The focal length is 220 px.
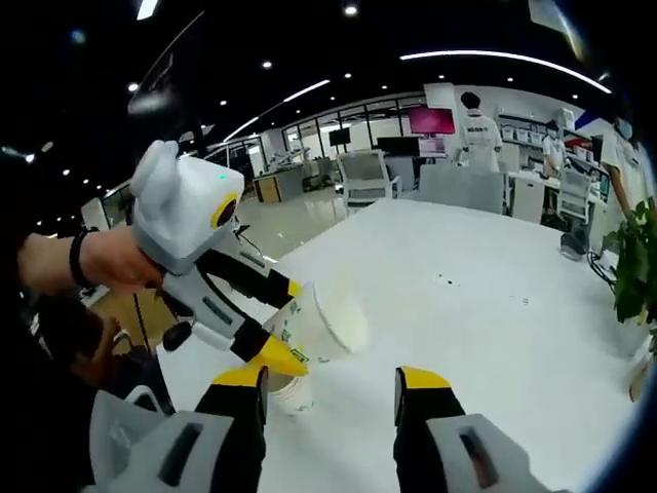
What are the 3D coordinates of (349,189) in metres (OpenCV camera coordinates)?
(0.192, -0.703, 1.968)

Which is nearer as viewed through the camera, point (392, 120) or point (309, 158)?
point (392, 120)

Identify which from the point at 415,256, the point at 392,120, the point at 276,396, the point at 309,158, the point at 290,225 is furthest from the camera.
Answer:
the point at 309,158

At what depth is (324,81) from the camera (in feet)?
9.45

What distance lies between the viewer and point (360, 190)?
6.309 ft

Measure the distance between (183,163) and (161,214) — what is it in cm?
3.5

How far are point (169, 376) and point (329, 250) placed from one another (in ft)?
1.95

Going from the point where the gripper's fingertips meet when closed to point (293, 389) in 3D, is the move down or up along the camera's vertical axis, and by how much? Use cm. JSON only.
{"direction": "down", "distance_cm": 8.9}

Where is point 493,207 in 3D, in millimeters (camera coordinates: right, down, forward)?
(736, -249, 742)

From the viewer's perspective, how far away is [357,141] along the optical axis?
4.95m

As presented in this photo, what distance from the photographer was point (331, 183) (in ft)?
17.11

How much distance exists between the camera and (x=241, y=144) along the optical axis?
5.04 metres

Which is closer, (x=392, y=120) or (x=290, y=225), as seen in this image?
(x=290, y=225)

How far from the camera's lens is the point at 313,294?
0.16 metres

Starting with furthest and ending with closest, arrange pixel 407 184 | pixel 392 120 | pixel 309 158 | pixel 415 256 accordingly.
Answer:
pixel 309 158 → pixel 392 120 → pixel 407 184 → pixel 415 256

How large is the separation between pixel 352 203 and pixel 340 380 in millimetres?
1837

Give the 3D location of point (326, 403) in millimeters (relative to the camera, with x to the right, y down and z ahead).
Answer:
(-4, 210, 276)

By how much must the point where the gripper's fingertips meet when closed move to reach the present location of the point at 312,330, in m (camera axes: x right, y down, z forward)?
(-0.023, -0.007, 0.023)

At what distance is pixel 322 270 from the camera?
0.61 metres

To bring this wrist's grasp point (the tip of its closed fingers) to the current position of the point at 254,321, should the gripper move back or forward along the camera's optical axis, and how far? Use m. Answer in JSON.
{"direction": "forward", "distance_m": 0.024}

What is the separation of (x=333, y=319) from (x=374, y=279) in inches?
15.26

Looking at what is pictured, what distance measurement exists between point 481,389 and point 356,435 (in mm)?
198

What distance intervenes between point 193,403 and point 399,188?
2.23 meters

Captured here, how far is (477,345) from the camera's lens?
0.29 metres

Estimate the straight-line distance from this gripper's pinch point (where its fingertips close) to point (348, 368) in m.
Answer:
0.23

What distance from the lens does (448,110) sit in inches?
75.82

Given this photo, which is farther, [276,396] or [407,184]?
[407,184]
